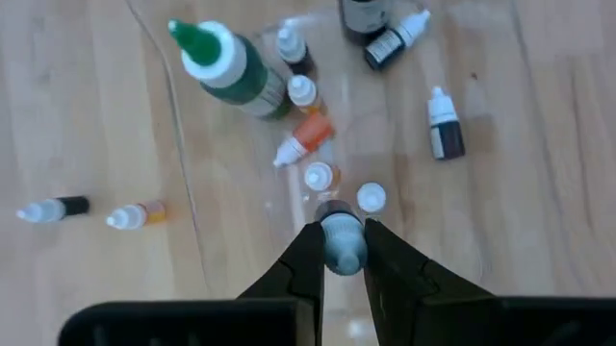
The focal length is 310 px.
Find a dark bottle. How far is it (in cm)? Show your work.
Position in the image: (364, 13)
Edges: (342, 23), (387, 23)
Apparent span = 387 − 342 = 45 px
Physical span ≈ 2.9 cm
Distance from the camera = focal length × physical span / apparent span = 310 × 2.9 / 45 = 20.0 cm
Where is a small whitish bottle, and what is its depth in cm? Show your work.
Position in the image: (136, 215)
Edges: (134, 204), (137, 228)
Apparent span = √((137 − 134)² + (228 − 204)²) = 24 px
Physical span ≈ 1.8 cm
Distance from the camera = focal length × physical span / apparent span = 310 × 1.8 / 24 = 23.2 cm
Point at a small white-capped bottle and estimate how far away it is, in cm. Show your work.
Position in the image: (448, 149)
Edges: (438, 86), (450, 159)
Apparent span = √((450 − 438)² + (159 − 86)²) = 74 px
Physical span ≈ 4.8 cm
Distance from the camera = focal length × physical span / apparent span = 310 × 4.8 / 74 = 20.1 cm
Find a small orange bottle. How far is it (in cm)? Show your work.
Position in the image: (313, 131)
Edges: (278, 167), (327, 118)
Apparent span = √((327 − 278)² + (167 − 118)²) = 69 px
Physical span ≈ 4.8 cm
Distance from the camera = focal length × physical span / apparent span = 310 × 4.8 / 69 = 21.6 cm
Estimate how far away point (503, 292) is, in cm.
20.7
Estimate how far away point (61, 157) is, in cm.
26.8
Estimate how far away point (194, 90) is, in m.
0.244
